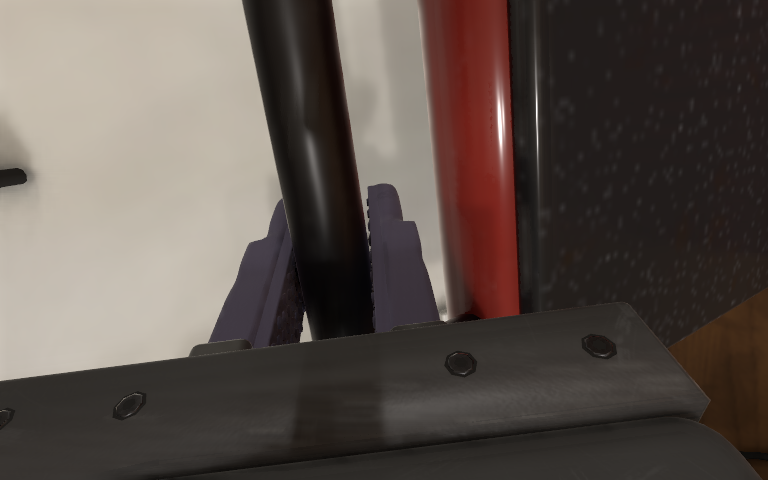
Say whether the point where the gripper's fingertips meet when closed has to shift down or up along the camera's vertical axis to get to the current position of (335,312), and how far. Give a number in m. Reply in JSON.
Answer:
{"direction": "down", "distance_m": 0.031}

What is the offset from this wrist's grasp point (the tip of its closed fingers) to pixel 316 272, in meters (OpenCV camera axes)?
(-0.002, 0.019, -0.044)

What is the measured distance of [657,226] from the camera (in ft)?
0.53

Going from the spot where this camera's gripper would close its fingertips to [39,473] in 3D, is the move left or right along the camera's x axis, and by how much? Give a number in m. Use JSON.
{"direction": "left", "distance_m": 0.029}

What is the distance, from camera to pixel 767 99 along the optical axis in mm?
182

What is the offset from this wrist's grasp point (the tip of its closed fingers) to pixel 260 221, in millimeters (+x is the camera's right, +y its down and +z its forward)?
(-80, -4, 160)

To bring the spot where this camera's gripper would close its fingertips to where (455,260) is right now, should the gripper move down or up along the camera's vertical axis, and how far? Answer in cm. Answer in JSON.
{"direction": "down", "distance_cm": 1.8}

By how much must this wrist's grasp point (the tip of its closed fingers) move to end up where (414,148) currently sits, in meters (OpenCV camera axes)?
(0.043, -0.069, 0.191)

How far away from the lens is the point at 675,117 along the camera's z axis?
15.2cm

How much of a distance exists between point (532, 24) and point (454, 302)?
3.96 inches

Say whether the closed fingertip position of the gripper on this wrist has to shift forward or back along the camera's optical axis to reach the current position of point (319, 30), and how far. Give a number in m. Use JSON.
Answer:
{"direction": "back", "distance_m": 0.058}

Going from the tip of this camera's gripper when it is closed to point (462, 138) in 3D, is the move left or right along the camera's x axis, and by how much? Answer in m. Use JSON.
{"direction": "right", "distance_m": 0.043}

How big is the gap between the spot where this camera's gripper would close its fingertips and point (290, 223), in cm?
4.6

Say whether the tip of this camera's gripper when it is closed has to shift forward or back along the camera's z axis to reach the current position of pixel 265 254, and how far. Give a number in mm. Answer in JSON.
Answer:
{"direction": "back", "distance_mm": 38}

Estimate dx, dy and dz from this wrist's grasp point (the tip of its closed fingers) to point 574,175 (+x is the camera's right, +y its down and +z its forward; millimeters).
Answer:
(80, -11, -20)

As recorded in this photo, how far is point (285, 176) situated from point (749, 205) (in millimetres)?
224

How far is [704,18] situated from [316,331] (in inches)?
7.10

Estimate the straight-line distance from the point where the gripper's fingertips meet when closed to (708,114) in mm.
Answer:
155

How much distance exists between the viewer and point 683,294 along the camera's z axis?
0.592 feet

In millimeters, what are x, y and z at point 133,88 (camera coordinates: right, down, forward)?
(-167, -101, 264)
